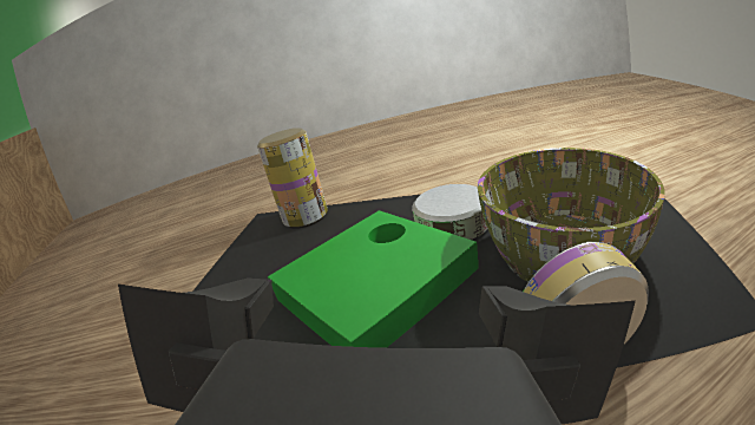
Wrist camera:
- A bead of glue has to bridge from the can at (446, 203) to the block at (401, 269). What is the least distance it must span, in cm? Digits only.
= 0.7
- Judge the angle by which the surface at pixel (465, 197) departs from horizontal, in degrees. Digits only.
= 0
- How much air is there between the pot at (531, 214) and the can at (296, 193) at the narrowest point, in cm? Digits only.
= 22.4
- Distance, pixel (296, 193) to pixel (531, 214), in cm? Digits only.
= 28.3
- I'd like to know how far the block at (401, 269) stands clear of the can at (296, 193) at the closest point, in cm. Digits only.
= 10.0
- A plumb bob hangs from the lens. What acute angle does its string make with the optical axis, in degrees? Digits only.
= 64
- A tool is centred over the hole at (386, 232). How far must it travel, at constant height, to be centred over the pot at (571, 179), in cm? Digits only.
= 17.9
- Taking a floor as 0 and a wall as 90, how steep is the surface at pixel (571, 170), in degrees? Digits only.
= 79
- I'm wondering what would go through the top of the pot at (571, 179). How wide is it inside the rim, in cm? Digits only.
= 16.2
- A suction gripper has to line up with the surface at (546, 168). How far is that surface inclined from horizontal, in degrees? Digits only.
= 80
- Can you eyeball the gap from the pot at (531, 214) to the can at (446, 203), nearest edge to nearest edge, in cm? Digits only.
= 1.1
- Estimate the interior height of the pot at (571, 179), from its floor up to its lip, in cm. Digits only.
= 7.0
